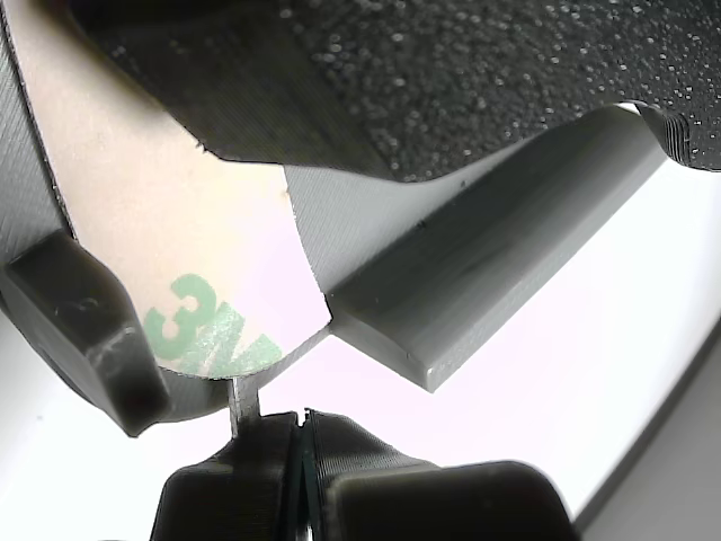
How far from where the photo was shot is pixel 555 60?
6.2 cm

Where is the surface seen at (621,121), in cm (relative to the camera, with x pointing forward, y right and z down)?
(16.1, 5.5, -3.7)

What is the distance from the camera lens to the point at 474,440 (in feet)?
1.085

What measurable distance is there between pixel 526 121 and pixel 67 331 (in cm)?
4.7

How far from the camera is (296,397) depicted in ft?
0.719

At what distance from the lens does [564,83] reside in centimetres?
6.6

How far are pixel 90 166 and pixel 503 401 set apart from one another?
280mm

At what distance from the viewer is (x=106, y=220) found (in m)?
0.084

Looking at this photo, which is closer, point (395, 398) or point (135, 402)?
point (135, 402)

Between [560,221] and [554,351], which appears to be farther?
[554,351]

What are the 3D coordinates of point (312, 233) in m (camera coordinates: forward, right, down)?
(0.114, -0.009, -0.008)

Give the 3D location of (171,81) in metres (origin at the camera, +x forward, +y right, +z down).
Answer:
(0.064, -0.018, -0.018)

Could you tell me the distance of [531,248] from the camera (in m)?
0.131

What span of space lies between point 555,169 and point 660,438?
2.025 feet

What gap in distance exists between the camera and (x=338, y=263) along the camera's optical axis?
0.398 ft

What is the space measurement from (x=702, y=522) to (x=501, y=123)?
2.185 feet

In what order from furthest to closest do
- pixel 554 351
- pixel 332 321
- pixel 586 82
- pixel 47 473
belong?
pixel 554 351
pixel 47 473
pixel 332 321
pixel 586 82

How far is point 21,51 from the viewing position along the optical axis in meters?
0.066

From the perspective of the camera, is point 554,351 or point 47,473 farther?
point 554,351

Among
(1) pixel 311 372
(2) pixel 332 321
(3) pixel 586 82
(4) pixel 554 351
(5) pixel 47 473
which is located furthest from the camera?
(4) pixel 554 351

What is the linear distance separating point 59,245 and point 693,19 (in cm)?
6.9

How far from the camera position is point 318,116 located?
0.063m
